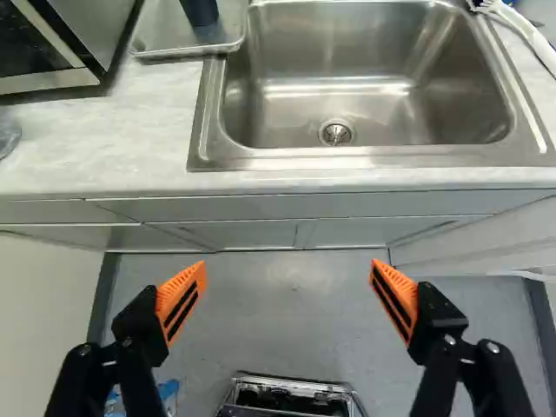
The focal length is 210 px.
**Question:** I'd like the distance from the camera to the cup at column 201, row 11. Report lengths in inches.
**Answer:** 15.8 inches

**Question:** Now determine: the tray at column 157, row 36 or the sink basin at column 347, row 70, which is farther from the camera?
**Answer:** the sink basin

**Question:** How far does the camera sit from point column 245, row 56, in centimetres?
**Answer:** 50.3 centimetres

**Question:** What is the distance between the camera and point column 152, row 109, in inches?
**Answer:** 15.3 inches

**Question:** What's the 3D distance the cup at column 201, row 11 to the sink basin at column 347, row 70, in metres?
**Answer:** 0.416 metres

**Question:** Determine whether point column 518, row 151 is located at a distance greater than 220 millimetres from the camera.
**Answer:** yes

